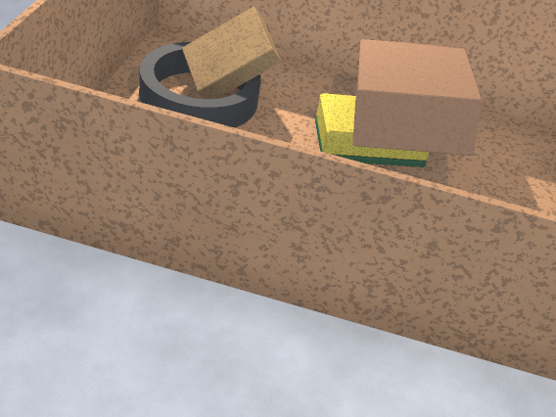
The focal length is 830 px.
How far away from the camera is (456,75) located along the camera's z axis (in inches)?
23.97

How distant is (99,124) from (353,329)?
201 mm

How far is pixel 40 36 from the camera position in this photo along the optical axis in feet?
1.81

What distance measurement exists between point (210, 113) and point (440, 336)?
0.25 metres

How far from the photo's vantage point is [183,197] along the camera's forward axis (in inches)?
19.76

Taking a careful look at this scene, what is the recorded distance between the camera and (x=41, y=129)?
49.9 centimetres

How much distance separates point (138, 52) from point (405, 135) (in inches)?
10.79

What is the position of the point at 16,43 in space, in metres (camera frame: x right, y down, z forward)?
(-0.163, -0.103, 0.522)

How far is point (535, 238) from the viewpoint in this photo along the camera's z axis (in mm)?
451

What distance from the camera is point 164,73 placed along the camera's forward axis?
2.310 feet

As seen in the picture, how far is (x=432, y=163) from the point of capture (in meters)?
0.67

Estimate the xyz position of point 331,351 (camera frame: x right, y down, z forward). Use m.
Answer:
(0.033, 0.088, 0.509)

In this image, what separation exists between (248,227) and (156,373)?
101mm

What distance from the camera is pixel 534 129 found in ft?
2.38

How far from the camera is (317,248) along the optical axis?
0.50 m

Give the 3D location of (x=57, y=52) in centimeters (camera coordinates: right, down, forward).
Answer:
(-15.4, -10.9, 58.3)
